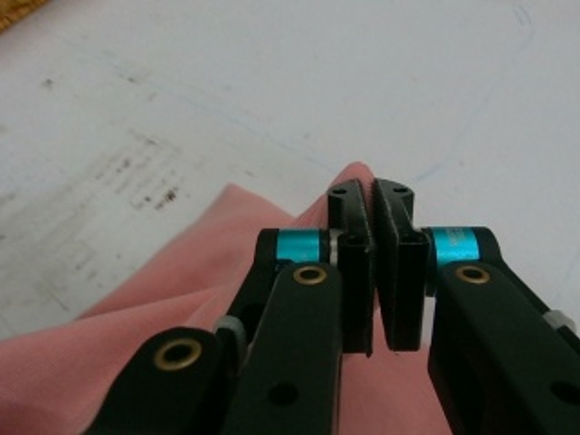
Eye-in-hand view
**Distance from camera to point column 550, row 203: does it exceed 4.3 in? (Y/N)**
Y

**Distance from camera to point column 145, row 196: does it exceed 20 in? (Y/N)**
N

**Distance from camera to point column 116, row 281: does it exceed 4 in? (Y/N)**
Y

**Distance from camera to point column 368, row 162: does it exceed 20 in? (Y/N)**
N

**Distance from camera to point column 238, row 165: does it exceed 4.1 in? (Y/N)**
Y

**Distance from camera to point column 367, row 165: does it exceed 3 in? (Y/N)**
Y

